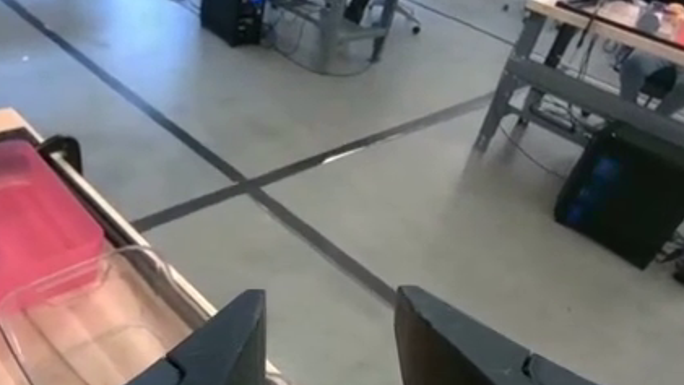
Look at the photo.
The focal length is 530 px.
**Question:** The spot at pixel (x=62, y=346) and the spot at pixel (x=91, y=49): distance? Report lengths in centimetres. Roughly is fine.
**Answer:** 306 cm

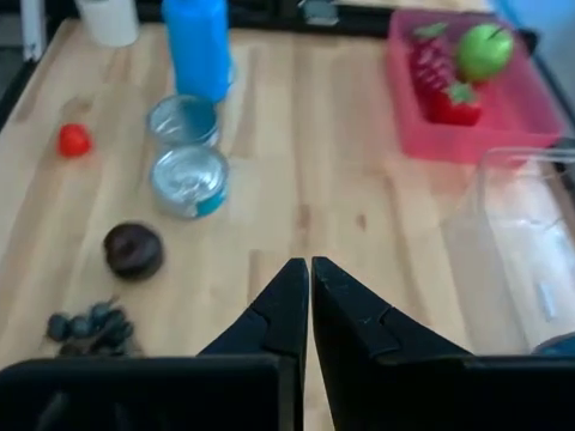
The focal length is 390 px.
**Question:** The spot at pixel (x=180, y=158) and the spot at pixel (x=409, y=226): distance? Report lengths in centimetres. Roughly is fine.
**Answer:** 27 cm

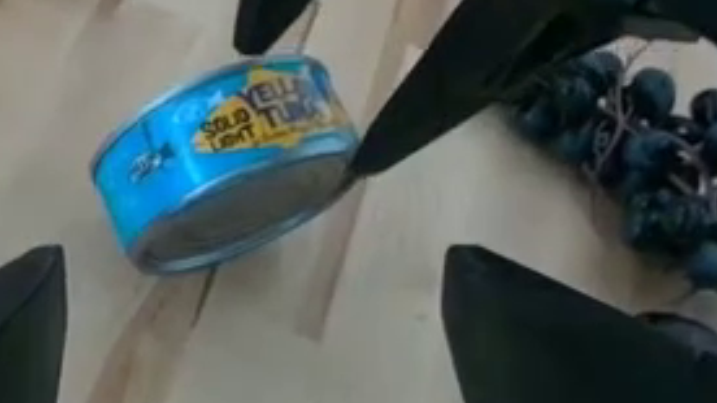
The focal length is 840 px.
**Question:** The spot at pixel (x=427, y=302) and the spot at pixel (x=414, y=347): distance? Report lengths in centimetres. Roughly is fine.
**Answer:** 2 cm

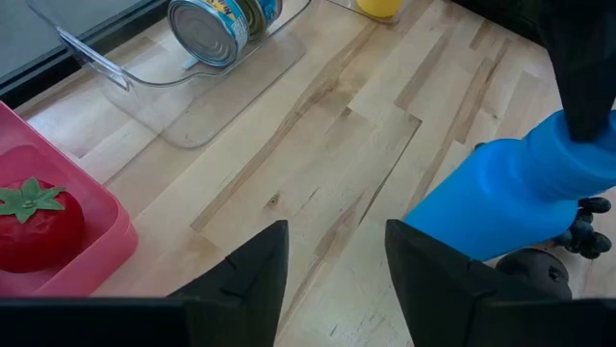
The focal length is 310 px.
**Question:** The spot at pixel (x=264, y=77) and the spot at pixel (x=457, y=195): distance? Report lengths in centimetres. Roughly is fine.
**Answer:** 27 cm

